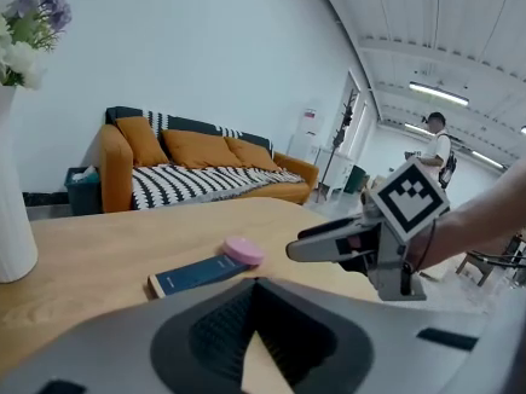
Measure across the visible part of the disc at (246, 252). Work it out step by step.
Physical size ~ 7.7 cm
Edges: (224, 240), (263, 261)
Size in the image = sqrt((263 - 224)**2 + (261 - 240)**2) = 44 px
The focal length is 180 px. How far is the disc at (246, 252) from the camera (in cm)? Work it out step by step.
Distance = focal length * physical size / size in the image = 180 * 7.7 / 44 = 31.5 cm
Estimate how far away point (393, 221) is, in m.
0.154
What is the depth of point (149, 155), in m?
0.852
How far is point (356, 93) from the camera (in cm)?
345.7
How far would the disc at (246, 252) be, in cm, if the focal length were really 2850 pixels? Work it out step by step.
Distance = focal length * physical size / size in the image = 2850 * 7.7 / 44 = 498.8 cm
